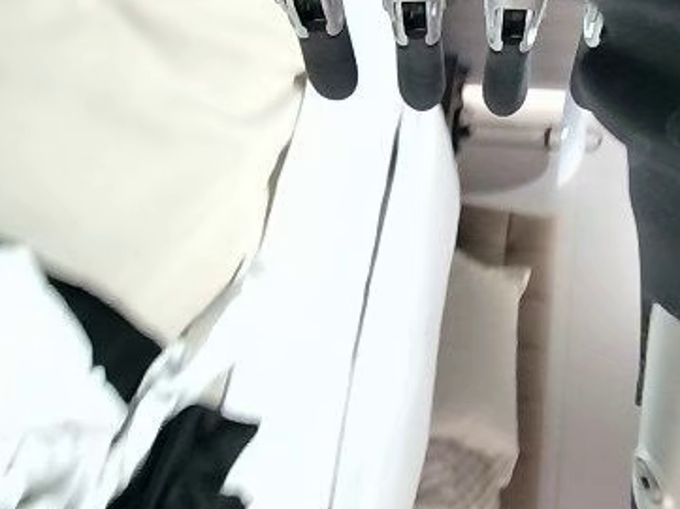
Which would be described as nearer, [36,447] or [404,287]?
[36,447]

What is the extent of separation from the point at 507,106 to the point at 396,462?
1.06m

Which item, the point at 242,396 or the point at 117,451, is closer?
the point at 117,451

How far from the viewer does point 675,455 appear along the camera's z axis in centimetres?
7.0

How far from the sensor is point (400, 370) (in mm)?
1094

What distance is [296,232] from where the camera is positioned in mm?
705

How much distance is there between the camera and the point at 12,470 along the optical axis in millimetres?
364

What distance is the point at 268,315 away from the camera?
2.154 feet

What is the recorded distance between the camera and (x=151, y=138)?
47.2cm

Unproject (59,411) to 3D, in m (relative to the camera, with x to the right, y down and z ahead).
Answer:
(-0.158, 0.090, 0.385)

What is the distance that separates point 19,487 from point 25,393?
50 millimetres

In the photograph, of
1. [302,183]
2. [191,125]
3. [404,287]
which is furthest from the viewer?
[404,287]

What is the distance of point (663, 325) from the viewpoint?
64 millimetres

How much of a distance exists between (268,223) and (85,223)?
234 millimetres

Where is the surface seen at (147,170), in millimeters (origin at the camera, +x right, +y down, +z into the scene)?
(-138, -63, 470)

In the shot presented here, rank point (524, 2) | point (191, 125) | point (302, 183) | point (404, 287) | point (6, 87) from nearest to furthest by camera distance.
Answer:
point (524, 2) → point (6, 87) → point (191, 125) → point (302, 183) → point (404, 287)

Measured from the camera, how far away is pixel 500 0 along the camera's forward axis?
0.14m

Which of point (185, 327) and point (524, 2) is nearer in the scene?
point (524, 2)

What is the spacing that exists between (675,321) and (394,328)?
100.5cm

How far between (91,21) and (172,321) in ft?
0.75

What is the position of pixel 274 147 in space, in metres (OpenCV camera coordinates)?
(-0.066, -0.112, 0.634)

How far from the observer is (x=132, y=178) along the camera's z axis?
45.7cm

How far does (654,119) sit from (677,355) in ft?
0.09
